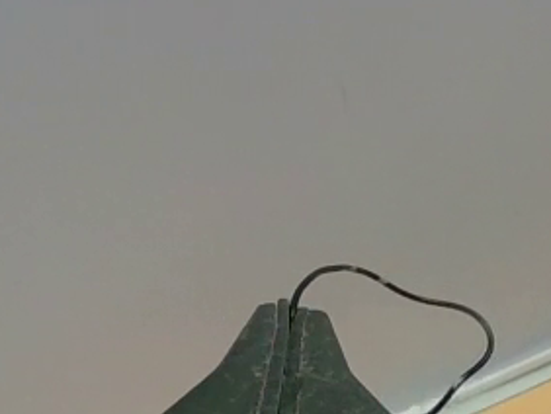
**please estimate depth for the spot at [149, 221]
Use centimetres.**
That's 54.1 centimetres.

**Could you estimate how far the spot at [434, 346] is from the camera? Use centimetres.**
67.0 centimetres or so.

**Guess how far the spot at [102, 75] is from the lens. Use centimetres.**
About 48.2 centimetres.

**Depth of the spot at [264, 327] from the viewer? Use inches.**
5.1 inches, roughly.

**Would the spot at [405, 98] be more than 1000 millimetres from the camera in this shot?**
no

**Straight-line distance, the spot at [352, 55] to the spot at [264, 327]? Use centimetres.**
That's roughly 40.5 centimetres.

